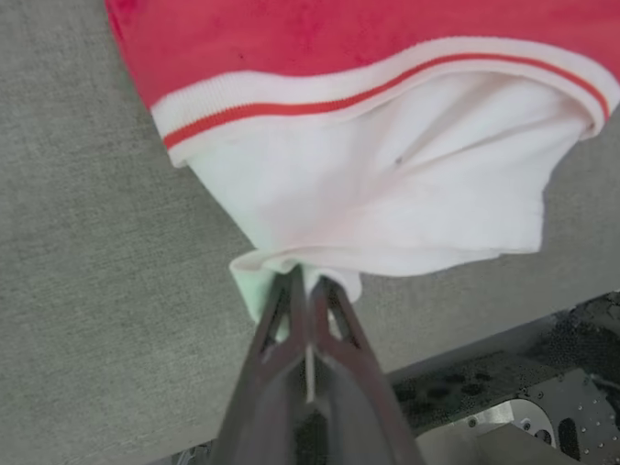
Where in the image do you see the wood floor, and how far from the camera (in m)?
no wood floor in this image

